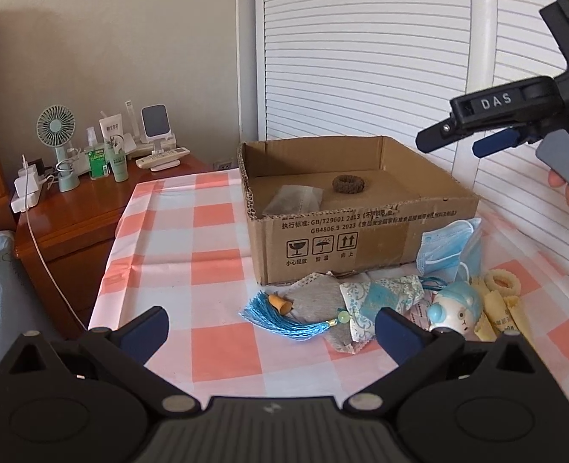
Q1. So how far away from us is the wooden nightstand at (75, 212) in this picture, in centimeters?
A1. approx. 54.5 centimeters

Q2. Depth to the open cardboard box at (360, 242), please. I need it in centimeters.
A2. approx. 29.9 centimeters

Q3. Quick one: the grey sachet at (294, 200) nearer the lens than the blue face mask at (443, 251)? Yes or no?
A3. no

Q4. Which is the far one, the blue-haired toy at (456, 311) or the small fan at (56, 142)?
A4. the small fan

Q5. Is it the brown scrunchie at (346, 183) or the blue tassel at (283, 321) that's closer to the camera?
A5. the blue tassel

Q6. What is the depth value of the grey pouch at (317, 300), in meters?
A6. approx. 0.272 meters

